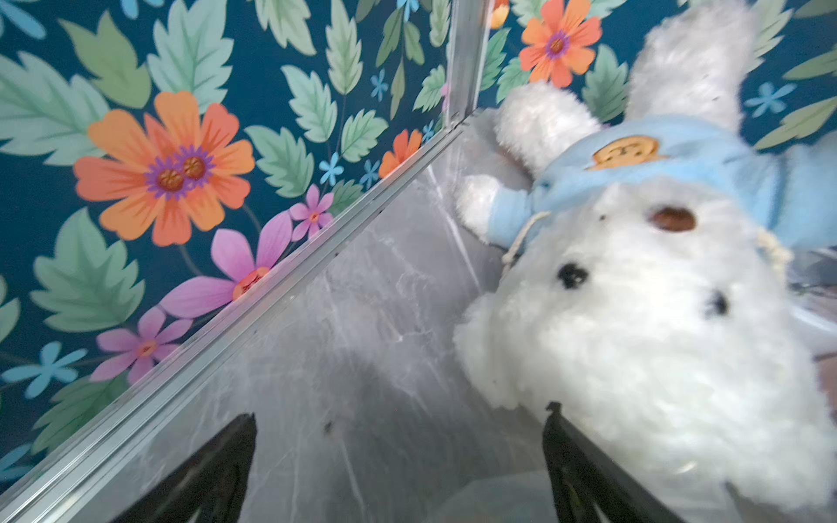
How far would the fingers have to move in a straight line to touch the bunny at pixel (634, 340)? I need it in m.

The gap is 0.090 meters.

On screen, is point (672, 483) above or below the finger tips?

In the picture, point (672, 483) is below the finger tips.

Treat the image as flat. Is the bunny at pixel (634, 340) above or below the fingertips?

In the image, the bunny at pixel (634, 340) is above the fingertips.

